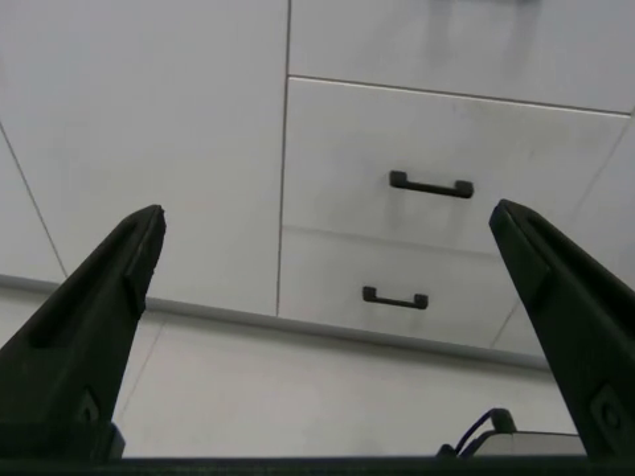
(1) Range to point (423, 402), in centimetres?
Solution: 76.4 centimetres
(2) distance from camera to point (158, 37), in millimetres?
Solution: 470 millimetres
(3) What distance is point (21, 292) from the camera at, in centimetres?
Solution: 83.8 centimetres
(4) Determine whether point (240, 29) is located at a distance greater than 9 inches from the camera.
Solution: yes
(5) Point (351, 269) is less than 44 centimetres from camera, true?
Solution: no
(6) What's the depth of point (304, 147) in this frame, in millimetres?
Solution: 533 millimetres
